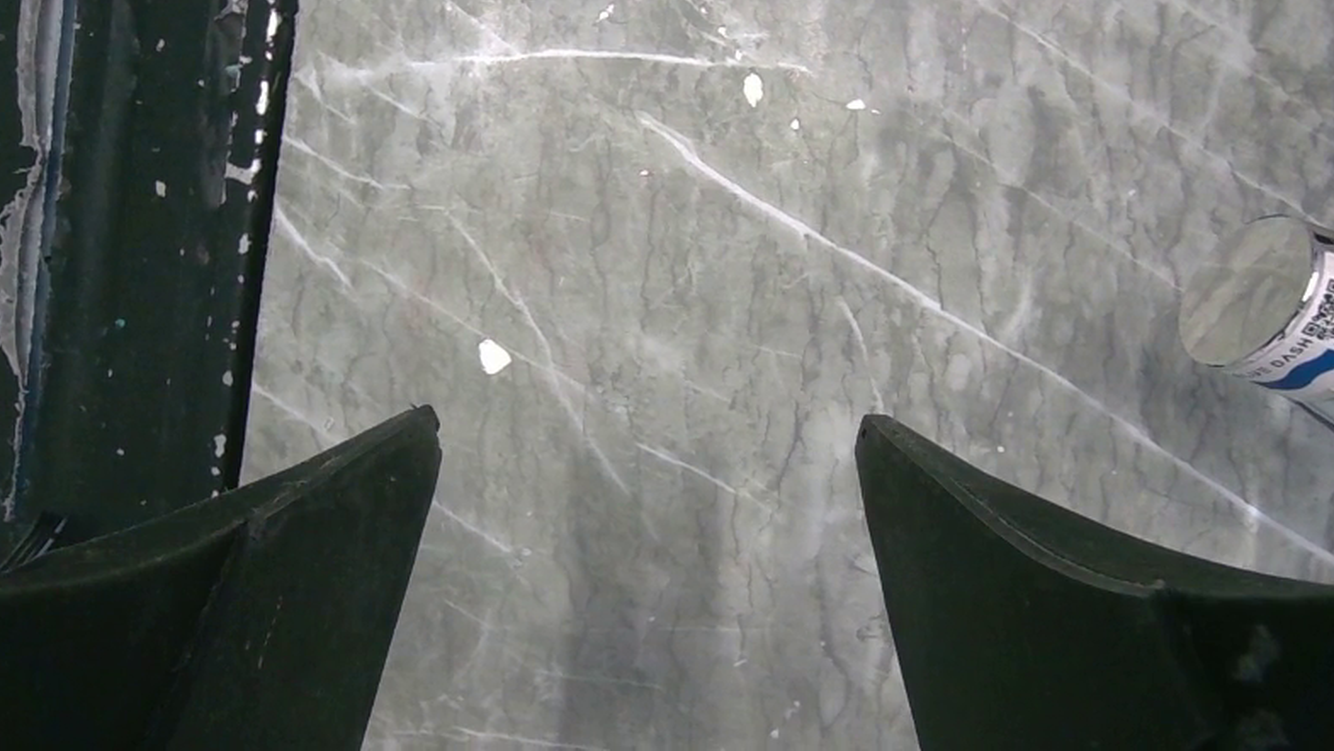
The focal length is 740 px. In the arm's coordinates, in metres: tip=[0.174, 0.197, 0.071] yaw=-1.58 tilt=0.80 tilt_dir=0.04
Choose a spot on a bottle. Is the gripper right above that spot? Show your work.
Bottle: at (1280, 296)
Spot straight below the gripper: (664, 388)
Offset right in the image: about 0.124 m
Offset up in the image: about 0.028 m
Image right, in the arm's axes = (cos(yaw), sin(yaw)) = (cos(-1.58), sin(-1.58)) = (-0.009, -1.000)
Image up, in the arm's axes = (-sin(yaw), cos(yaw)) = (1.000, -0.009)
Move = offset right * image right + offset up * image up = 0.124 * (-0.009, -1.000) + 0.028 * (1.000, -0.009) = (0.027, -0.124) m
Goal = tip + move = (0.174, 0.197) + (0.027, -0.124) = (0.201, 0.073) m
Length of the move = sqrt(0.027^2 + (-0.124)^2) = 0.127 m
Lined up (within 0.02 m)? 0.127 >= 0.02, so no
